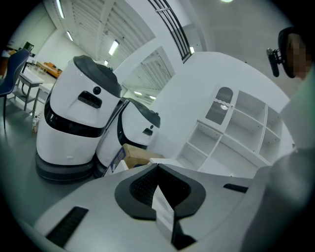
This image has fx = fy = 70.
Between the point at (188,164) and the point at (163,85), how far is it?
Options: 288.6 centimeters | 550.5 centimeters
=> 288.6 centimeters
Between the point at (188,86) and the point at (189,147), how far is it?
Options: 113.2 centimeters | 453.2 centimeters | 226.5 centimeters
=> 113.2 centimeters
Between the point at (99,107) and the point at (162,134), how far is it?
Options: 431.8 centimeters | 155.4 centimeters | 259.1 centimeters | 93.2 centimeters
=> 93.2 centimeters
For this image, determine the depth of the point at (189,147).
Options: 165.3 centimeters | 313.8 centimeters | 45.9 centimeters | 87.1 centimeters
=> 87.1 centimeters
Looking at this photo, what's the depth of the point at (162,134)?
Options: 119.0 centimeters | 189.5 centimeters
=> 119.0 centimeters
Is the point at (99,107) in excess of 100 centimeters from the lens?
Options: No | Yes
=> No
